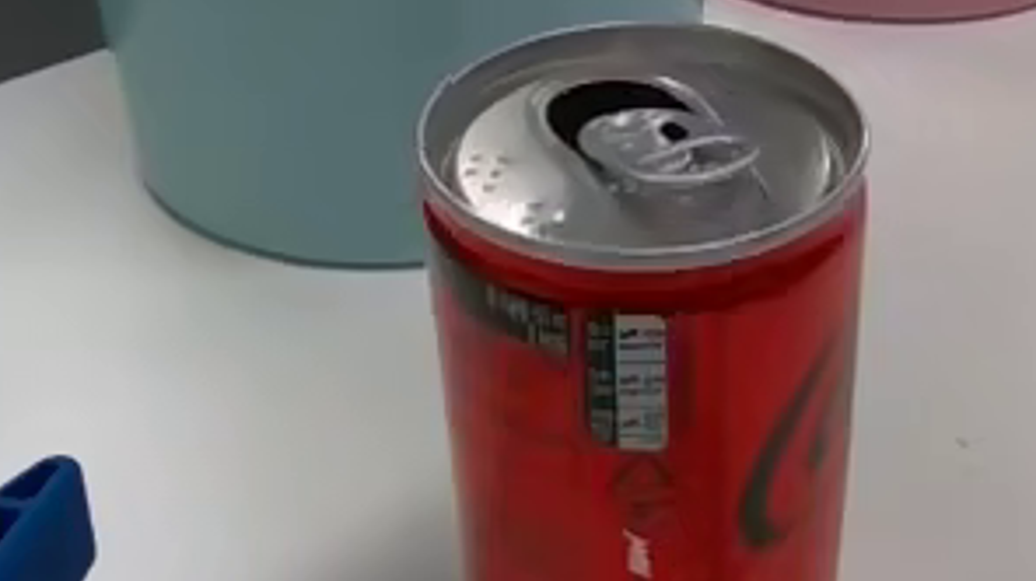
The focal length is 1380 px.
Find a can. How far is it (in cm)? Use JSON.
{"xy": [645, 306], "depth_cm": 14.2}
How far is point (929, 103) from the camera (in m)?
0.37
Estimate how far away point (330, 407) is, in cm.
27.1
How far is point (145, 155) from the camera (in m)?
0.33
